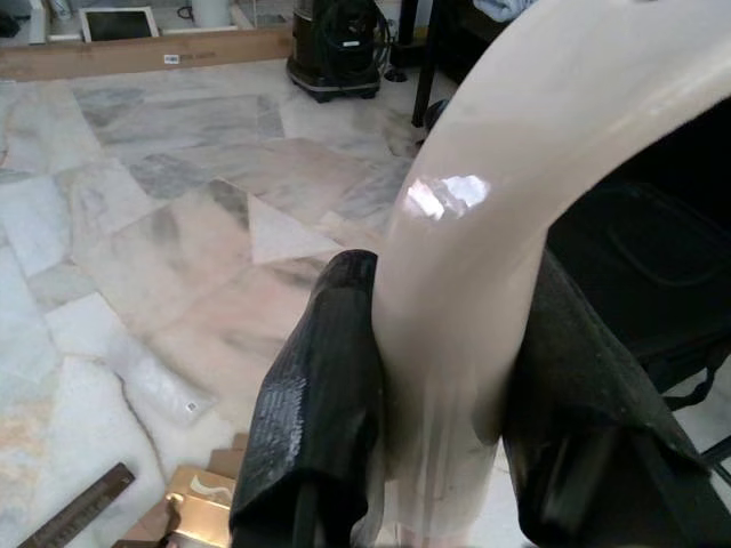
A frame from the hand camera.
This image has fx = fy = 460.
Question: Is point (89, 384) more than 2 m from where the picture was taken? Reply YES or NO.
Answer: NO.

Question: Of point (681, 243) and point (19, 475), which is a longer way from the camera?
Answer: Point (681, 243).

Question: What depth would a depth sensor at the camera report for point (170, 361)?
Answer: Approx. 0.845 m.

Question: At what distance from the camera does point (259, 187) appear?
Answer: Approx. 1.204 m.

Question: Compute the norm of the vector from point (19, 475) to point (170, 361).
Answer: Approx. 0.262 m.

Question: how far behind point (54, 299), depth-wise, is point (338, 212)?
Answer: Approx. 0.256 m.

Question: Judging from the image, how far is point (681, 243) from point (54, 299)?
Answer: Approx. 1.202 m.

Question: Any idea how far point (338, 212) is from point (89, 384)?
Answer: Approx. 0.645 m.

